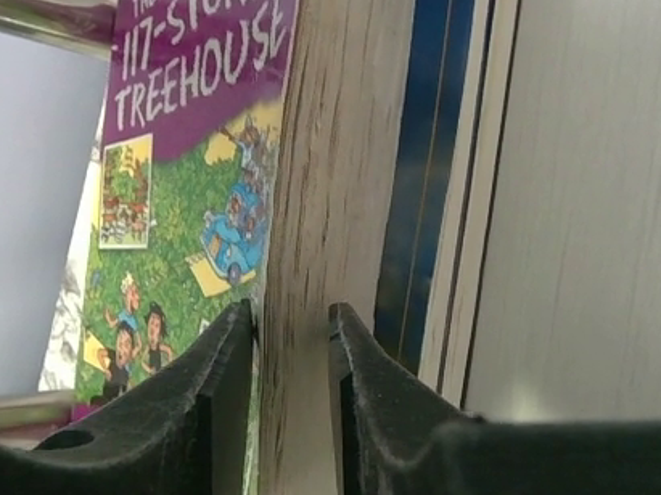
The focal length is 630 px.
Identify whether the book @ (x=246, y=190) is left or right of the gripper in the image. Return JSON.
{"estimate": "left"}
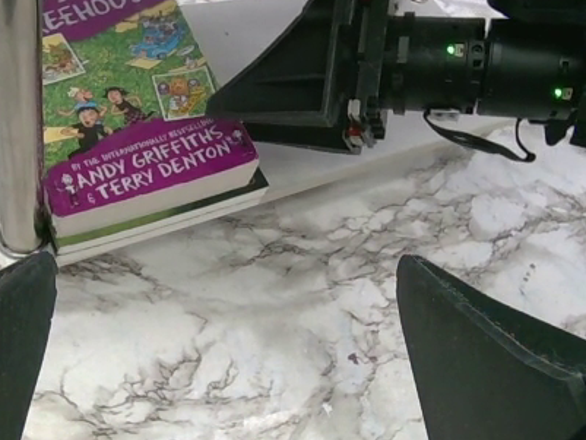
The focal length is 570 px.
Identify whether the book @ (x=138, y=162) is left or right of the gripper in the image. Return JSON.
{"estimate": "left"}
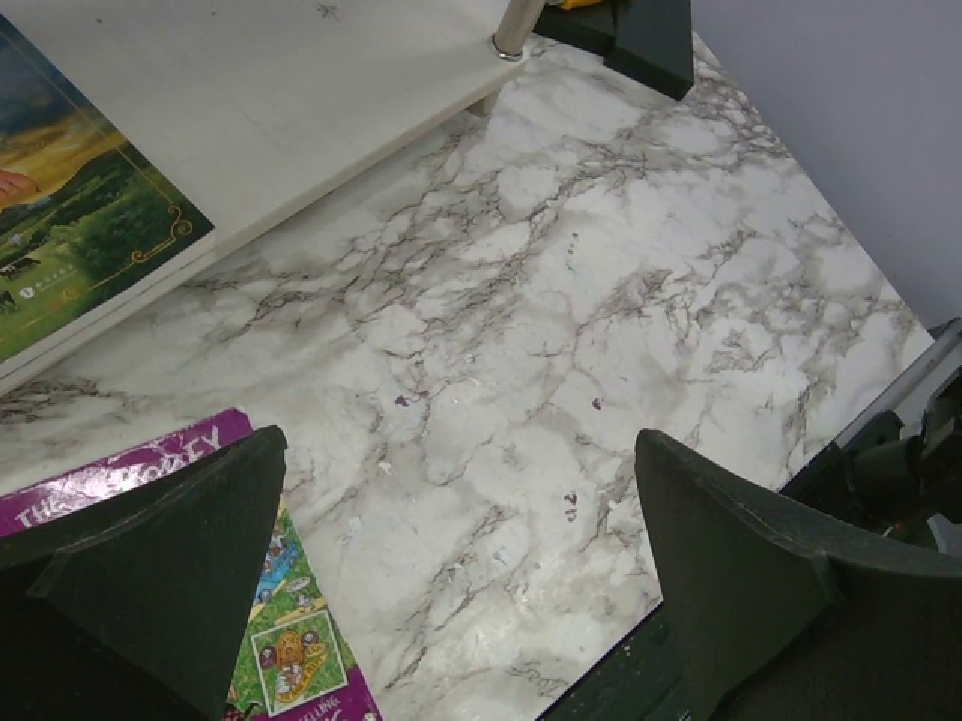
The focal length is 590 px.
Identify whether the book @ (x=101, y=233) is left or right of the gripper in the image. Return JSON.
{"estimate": "left"}
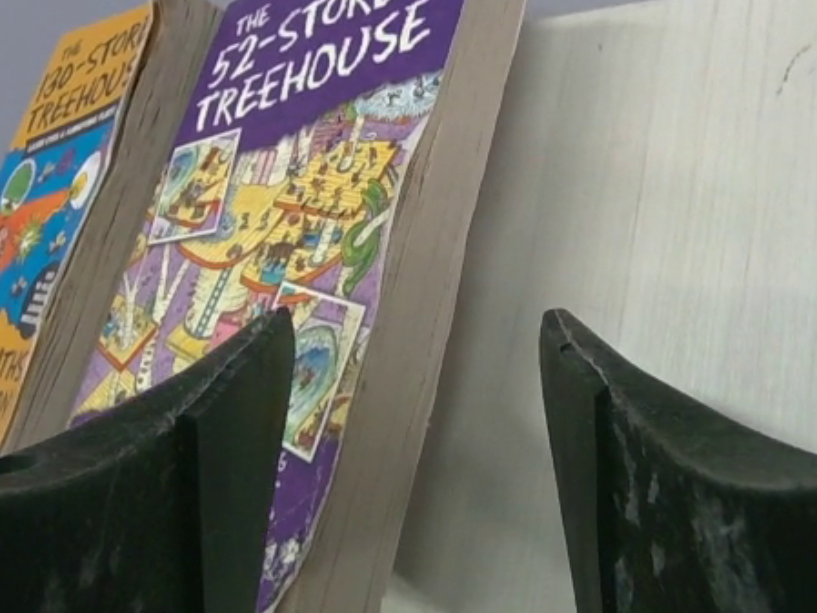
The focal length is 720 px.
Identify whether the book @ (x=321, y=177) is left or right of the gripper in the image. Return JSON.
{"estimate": "left"}
